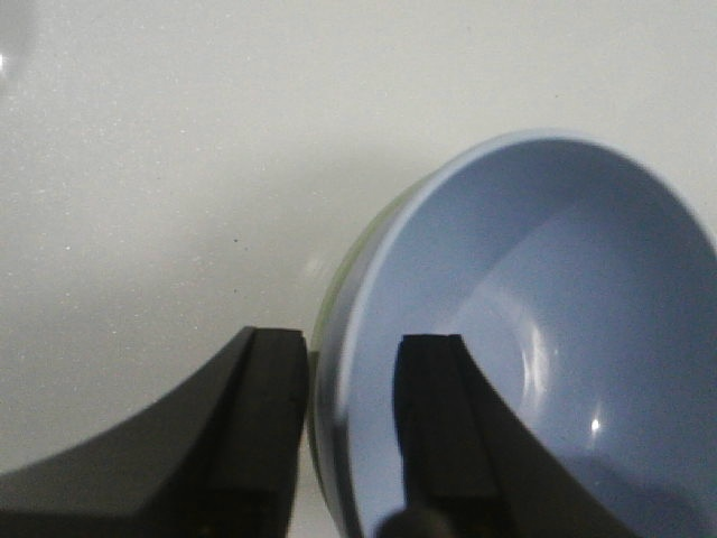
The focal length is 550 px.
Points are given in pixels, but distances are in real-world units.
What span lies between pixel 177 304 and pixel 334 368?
0.08 metres

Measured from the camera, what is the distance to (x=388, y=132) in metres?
0.21

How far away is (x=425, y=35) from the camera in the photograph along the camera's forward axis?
214 millimetres

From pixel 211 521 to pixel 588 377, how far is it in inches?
6.05

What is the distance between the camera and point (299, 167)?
202mm

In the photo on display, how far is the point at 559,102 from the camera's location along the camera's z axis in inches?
8.76

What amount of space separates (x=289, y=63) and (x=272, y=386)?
0.14 m

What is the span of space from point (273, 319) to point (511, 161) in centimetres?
9.8

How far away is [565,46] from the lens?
8.84 inches

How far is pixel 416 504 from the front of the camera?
77 mm

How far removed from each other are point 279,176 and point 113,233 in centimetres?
6.0

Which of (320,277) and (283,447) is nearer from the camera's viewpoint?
(283,447)

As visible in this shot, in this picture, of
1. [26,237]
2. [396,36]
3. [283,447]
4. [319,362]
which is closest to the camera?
[283,447]

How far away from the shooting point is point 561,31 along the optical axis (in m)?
0.23

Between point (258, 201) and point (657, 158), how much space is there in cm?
16.4

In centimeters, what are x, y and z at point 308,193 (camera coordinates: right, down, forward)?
(-1.9, -1.9, 20.2)

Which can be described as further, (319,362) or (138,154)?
(138,154)

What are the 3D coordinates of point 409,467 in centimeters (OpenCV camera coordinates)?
(0.8, 3.6, 8.8)

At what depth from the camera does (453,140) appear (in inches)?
8.40

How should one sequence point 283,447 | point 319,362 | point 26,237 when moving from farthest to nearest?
point 26,237
point 319,362
point 283,447

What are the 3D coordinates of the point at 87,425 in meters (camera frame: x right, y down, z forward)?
(-0.090, 0.060, 0.184)

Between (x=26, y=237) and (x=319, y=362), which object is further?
(x=26, y=237)

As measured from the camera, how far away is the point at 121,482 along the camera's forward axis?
0.213 ft
